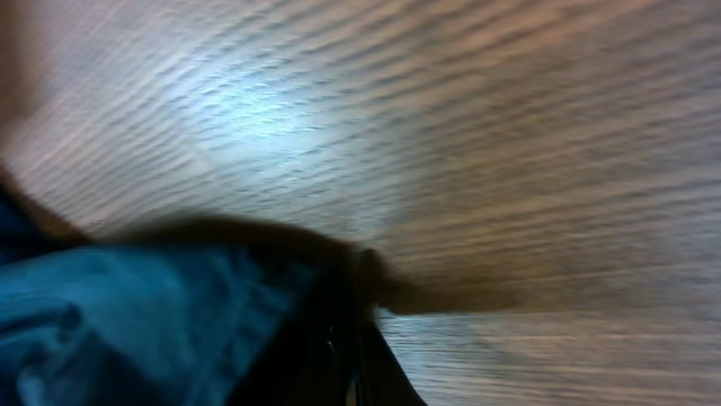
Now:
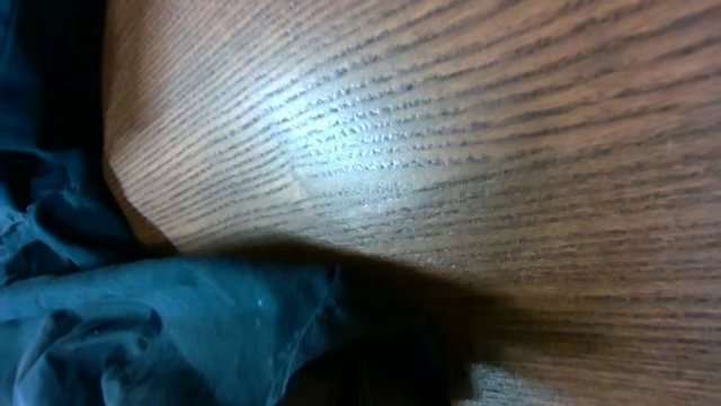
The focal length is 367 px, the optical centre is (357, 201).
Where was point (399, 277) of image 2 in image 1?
[300, 233]
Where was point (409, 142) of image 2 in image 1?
[292, 111]
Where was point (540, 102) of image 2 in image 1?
[388, 69]
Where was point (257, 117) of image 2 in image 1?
[152, 97]
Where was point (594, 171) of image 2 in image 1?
[433, 125]
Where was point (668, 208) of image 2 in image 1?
[485, 149]
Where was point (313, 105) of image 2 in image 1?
[204, 82]
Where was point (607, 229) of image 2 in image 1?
[448, 170]
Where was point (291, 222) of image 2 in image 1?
[199, 195]
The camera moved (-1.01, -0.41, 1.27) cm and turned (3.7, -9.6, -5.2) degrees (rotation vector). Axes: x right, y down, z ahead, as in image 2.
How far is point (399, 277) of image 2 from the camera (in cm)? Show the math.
In image 1: (300, 233)
Lens distortion: small
Without the rotation = (300, 233) rotated by (-3.7, 9.6, 5.2) degrees = (358, 254)
Disparity in x = 358 - 399 = -41 px
Pixels from centre = 358 - 357 = 1 px
Depth = (focal length × move right - pixels from centre × move ahead) / disparity = (367 × (-1.01) - 1 × 1.27) / (-41) = (-370.67 - 1.27) / (-41) = -371.94 / (-41) = 9.1 cm
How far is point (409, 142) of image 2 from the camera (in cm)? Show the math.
In image 1: (292, 111)
Lens distortion: small
Without the rotation = (292, 111) rotated by (-3.7, 9.6, 5.2) degrees = (362, 134)
Disparity in x = 362 - 409 = -47 px
Pixels from centre = 362 - 357 = 5 px
Depth = (focal length × move right - pixels from centre × move ahead) / disparity = (367 × (-1.01) - 5 × 1.27) / (-47) = (-370.67 - 6.35) / (-47) = -377.02 / (-47) = 8.0 cm
